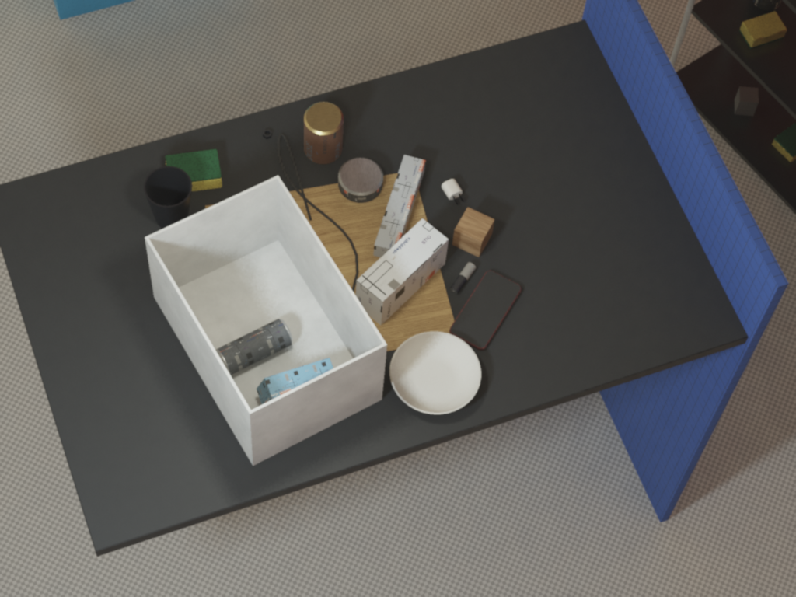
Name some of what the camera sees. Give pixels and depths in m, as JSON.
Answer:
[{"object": "box", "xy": [401, 271], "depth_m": 3.189}, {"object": "bowl", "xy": [435, 372], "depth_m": 3.200}]

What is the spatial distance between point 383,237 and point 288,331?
0.874 ft

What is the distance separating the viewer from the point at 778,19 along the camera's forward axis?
434.6 centimetres

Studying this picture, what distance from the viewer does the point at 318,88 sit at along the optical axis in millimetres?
4606

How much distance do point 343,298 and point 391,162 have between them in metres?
0.430

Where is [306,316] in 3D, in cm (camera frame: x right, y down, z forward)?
(-16.6, 3.3, 323.9)

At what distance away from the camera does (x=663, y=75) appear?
328.9cm

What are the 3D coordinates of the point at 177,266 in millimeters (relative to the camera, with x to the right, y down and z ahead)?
(-395, -58, 3187)

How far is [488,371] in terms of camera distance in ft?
10.536

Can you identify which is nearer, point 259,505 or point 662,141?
point 662,141

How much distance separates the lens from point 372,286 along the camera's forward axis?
3172mm

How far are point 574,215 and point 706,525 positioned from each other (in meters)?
1.057

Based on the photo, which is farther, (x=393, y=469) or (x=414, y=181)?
(x=393, y=469)

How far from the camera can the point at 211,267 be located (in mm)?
3259

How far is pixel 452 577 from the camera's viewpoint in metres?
4.003

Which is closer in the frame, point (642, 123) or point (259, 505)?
point (642, 123)

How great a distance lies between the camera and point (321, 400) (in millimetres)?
3025

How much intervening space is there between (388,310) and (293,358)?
0.192 metres
